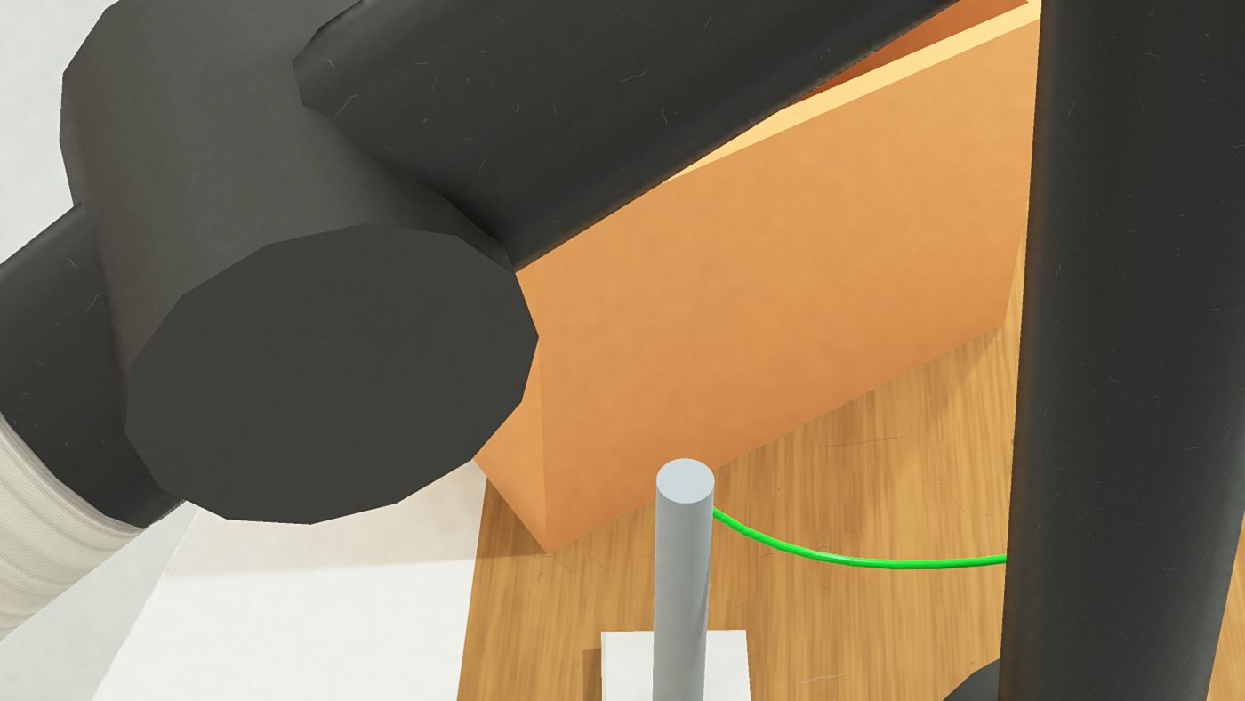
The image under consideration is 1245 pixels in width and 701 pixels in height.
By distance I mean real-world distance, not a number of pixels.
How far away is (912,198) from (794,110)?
112mm

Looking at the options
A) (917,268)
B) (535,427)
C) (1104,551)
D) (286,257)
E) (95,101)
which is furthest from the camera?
(917,268)

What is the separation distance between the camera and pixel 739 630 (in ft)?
3.322

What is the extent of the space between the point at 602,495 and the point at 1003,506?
20.9cm

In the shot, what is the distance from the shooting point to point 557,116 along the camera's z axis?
17.73 inches

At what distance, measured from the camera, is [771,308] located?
103.5cm

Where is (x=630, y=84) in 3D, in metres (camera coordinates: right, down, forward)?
(0.002, -0.057, 0.448)

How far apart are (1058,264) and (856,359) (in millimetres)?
553

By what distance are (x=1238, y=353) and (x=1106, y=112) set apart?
0.316 feet

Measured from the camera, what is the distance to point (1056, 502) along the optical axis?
627 millimetres

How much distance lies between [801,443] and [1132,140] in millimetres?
614

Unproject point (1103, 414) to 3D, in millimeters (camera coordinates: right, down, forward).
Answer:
(134, 18, 585)

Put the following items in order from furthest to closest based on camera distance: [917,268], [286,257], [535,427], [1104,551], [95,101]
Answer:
[917,268], [535,427], [1104,551], [95,101], [286,257]

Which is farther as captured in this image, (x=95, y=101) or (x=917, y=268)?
(x=917, y=268)

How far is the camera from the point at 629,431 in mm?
1033

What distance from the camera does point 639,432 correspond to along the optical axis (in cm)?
103.9

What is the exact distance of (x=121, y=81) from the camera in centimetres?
48.5

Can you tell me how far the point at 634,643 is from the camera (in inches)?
39.60

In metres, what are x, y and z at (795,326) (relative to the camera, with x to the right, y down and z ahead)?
(0.087, -0.012, 1.058)

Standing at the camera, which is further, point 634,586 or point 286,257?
point 634,586

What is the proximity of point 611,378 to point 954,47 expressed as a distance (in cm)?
22.6

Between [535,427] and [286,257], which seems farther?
[535,427]

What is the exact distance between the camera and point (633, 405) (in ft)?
3.351
